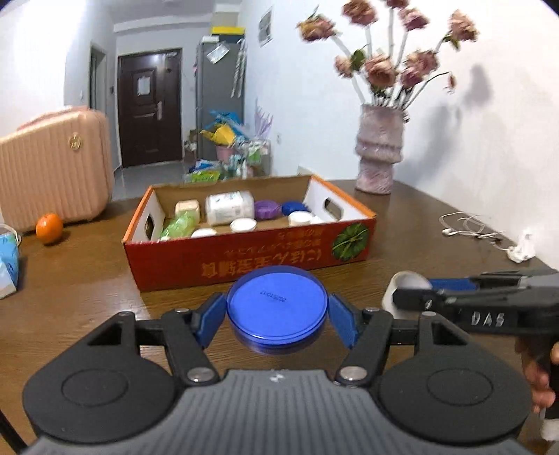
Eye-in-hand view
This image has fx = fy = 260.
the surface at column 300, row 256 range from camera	0.33 m
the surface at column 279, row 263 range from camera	0.33 m
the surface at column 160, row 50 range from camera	3.35 m
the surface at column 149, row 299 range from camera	0.28 m
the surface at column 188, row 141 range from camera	3.99 m
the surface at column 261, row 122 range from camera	2.26 m
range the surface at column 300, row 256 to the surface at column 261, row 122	2.20 m
